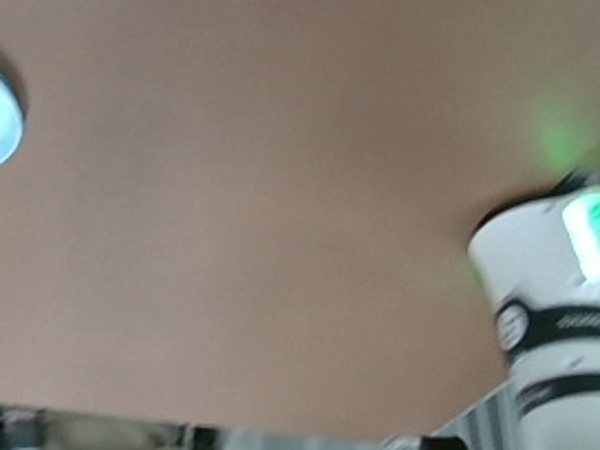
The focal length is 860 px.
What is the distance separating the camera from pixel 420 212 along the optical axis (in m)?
0.876

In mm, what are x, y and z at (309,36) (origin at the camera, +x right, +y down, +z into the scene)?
(7, -147, 658)

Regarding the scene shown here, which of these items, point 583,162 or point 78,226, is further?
point 78,226

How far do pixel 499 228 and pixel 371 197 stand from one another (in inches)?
5.27

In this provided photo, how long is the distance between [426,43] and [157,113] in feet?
0.767

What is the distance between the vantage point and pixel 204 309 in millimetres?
1037

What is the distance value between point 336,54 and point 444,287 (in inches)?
16.30

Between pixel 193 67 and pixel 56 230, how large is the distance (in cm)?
29.3

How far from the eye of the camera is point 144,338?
1098 millimetres

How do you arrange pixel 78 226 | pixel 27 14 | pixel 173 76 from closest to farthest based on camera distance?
1. pixel 27 14
2. pixel 173 76
3. pixel 78 226

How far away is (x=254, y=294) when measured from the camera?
100.8 centimetres

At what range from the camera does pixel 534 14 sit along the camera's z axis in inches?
25.63

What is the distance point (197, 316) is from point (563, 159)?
47.5cm

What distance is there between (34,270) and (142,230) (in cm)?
15.6

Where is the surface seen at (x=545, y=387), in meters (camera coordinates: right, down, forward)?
(0.211, 0.139, 0.776)

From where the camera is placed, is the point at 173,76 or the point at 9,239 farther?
the point at 9,239

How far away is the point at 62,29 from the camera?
0.640m

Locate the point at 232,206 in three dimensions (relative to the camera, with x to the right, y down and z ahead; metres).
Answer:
(-0.068, -0.020, 0.851)

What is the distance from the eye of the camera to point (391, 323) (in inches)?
42.54

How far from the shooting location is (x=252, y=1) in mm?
625

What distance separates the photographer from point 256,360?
1165 millimetres

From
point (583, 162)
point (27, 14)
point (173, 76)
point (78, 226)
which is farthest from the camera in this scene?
point (78, 226)
